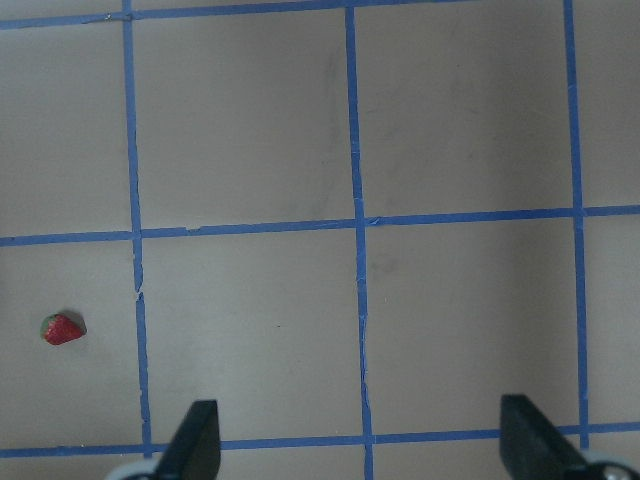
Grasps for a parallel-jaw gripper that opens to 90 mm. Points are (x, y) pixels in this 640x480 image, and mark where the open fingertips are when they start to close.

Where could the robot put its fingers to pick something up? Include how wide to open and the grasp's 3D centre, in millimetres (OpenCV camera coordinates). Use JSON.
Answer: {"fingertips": [[59, 297], [66, 356]], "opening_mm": 65, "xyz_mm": [-281, 93, 503]}

